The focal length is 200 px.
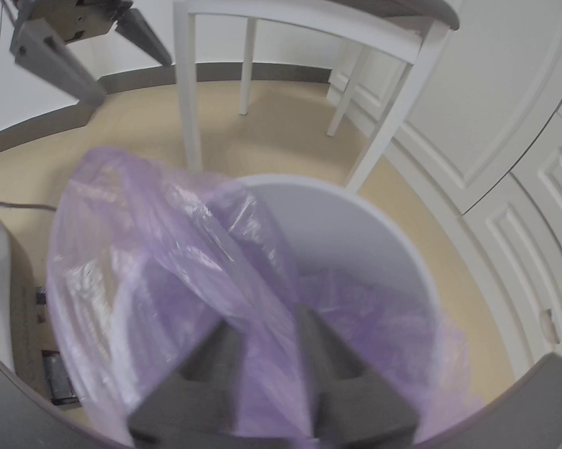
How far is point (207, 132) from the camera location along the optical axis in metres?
0.57

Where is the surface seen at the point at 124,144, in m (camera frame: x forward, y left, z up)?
(0.480, 0.476, 0.233)

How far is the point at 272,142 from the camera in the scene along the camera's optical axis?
0.60 meters

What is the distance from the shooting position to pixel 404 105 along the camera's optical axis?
0.776ft

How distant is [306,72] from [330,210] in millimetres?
1094

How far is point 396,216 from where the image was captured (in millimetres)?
526

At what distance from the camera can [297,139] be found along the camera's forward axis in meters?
0.63

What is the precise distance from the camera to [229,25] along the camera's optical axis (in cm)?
61.6

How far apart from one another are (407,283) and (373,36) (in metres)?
0.28

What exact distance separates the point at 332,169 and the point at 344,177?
0.138 ft

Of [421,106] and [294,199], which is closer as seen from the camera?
[294,199]

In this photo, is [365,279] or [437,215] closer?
[365,279]

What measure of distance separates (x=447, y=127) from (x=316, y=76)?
82.3cm

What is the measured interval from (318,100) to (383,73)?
0.36 metres

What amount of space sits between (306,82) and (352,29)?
98.1 centimetres

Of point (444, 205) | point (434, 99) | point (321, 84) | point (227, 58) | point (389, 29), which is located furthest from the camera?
point (321, 84)

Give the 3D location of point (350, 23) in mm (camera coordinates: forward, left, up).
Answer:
(167, -89, 237)

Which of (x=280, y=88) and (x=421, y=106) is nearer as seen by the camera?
(x=421, y=106)

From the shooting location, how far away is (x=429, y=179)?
0.54 metres

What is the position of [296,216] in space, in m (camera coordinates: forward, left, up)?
(0.204, -0.016, 0.008)

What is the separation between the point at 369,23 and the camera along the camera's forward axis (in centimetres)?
16.3

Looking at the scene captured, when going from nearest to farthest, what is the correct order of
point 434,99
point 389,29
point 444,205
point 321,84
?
1. point 389,29
2. point 434,99
3. point 444,205
4. point 321,84

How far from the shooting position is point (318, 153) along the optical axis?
0.61m
